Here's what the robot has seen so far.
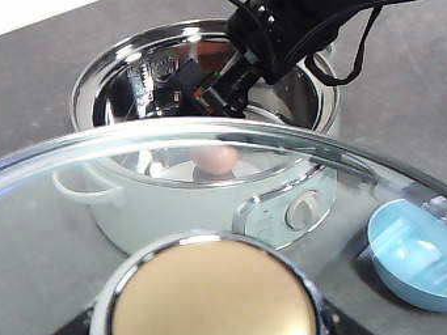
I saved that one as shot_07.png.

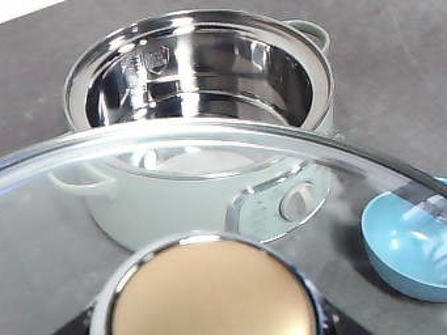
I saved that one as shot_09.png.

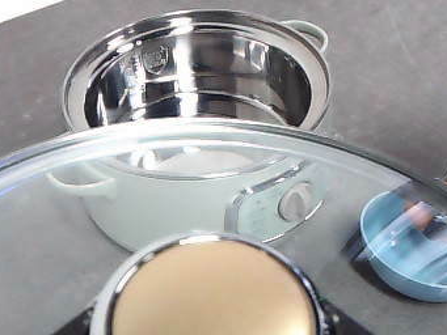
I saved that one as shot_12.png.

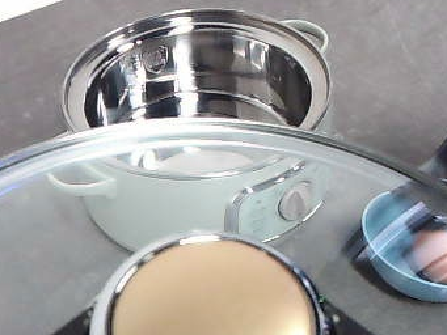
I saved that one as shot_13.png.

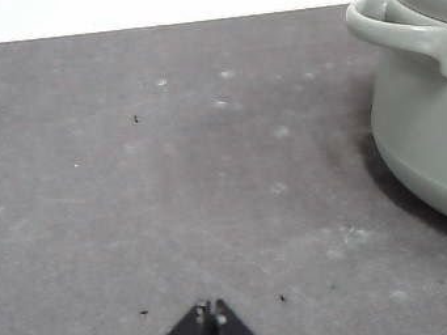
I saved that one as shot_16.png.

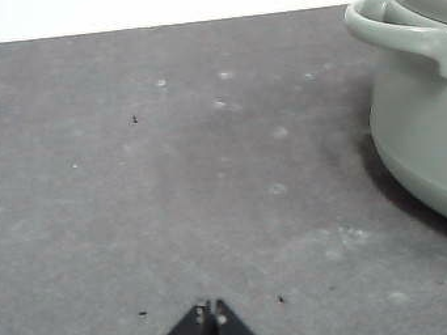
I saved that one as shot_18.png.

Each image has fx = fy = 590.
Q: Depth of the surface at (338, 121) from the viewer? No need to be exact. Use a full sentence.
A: The range from the camera to the surface at (338, 121) is 49 cm.
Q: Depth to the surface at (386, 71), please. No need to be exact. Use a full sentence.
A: Seen from the camera, the surface at (386, 71) lies at a depth of 36 cm.
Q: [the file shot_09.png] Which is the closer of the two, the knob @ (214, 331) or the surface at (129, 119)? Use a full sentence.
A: Comparing how far the knob @ (214, 331) and the surface at (129, 119) are from the camera, the nearer is the knob @ (214, 331).
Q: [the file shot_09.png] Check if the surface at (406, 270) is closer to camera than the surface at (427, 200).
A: No.
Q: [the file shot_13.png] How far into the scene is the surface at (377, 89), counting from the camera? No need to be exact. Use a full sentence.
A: The depth of the surface at (377, 89) is 72 cm.
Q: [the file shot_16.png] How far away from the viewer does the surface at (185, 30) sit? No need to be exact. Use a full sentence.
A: The surface at (185, 30) has a depth from the camera of 74 cm.
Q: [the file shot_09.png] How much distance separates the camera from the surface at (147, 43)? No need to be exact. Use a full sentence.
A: The camera is separated from the surface at (147, 43) by 59 cm.
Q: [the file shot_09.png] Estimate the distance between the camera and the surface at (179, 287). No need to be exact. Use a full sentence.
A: From the lens, the surface at (179, 287) is about 10 cm away.
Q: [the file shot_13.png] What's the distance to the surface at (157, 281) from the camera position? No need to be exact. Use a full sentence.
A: The surface at (157, 281) sits 10 cm from the camera.
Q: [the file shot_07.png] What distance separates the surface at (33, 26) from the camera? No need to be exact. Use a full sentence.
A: Along the camera's viewing axis, the surface at (33, 26) is 89 cm out.
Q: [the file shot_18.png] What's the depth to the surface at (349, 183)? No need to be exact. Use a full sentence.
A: The surface at (349, 183) sits 40 cm from the camera.
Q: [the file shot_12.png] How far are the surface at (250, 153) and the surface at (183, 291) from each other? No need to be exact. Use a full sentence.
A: distance from the surface at (250, 153) to the surface at (183, 291) is roughly 10 cm
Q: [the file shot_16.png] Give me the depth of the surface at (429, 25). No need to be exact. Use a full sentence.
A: The camera's distance to the surface at (429, 25) comes out to 31 cm.
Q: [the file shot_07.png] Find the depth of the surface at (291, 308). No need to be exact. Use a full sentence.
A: The depth at the surface at (291, 308) is 10 cm.
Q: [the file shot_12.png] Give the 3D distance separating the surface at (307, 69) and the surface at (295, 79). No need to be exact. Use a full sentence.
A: The 3D distance between the surface at (307, 69) and the surface at (295, 79) comes to 2 cm.
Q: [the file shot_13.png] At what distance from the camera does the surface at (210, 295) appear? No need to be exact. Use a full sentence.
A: The camera is separated from the surface at (210, 295) by 10 cm.
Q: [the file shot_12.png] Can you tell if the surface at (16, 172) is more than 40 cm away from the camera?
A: No.
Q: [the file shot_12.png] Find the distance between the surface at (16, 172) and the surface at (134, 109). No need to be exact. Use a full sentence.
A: Measured point to point, the surface at (16, 172) and the surface at (134, 109) are 43 cm apart.
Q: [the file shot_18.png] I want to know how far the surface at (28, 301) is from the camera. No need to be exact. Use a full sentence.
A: Looking through the camera, the surface at (28, 301) is about 32 cm away.
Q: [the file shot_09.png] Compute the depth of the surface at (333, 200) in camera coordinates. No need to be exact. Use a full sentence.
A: Looking through the camera, the surface at (333, 200) is about 52 cm away.
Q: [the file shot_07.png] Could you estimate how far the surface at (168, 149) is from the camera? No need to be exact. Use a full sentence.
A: The camera is separated from the surface at (168, 149) by 21 cm.
